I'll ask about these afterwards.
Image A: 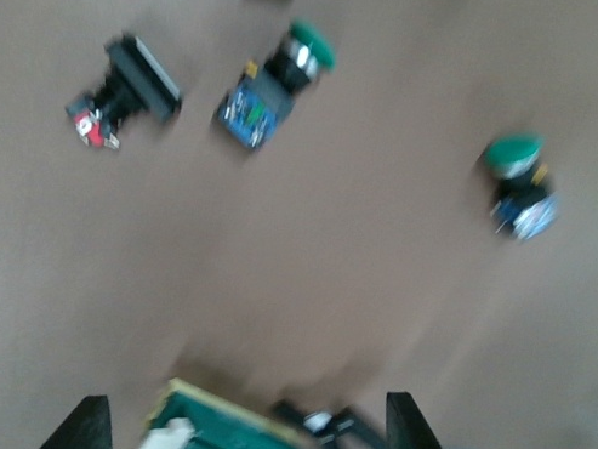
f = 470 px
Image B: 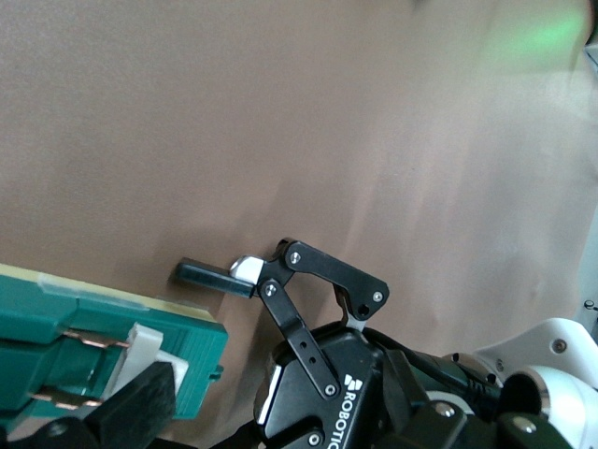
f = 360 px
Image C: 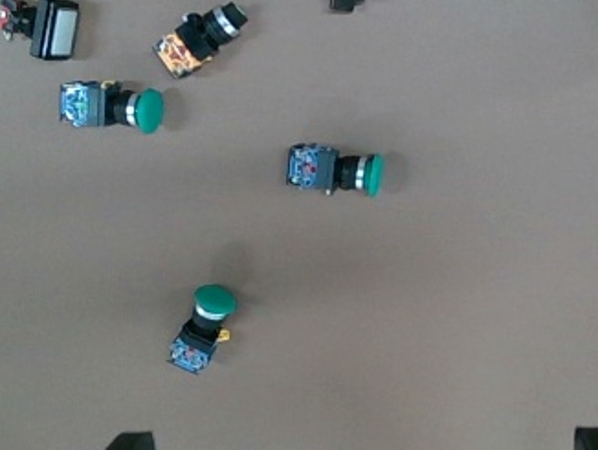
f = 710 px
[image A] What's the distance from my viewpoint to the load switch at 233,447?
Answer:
339 mm, roughly.
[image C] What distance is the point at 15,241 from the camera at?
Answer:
Its depth is about 708 mm.
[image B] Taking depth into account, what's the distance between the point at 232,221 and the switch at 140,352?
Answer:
Roughly 82 mm in a straight line.
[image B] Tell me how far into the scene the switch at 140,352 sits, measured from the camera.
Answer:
Maybe 134 mm.
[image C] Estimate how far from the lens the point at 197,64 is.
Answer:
That's 603 mm.
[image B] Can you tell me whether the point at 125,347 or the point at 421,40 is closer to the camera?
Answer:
Should be the point at 125,347.
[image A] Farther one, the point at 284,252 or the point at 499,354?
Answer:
The point at 499,354, by depth.
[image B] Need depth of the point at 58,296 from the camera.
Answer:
Somewhere near 130 mm.
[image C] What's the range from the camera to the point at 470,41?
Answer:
Somewhere near 580 mm.
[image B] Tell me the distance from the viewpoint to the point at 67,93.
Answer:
I'd say 143 mm.
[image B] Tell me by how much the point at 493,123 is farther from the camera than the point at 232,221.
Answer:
The gap is 132 mm.
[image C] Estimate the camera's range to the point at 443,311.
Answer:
About 654 mm from the camera.
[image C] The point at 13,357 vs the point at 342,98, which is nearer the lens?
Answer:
The point at 342,98, by the look of it.
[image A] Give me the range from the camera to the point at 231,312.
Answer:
346 mm or so.
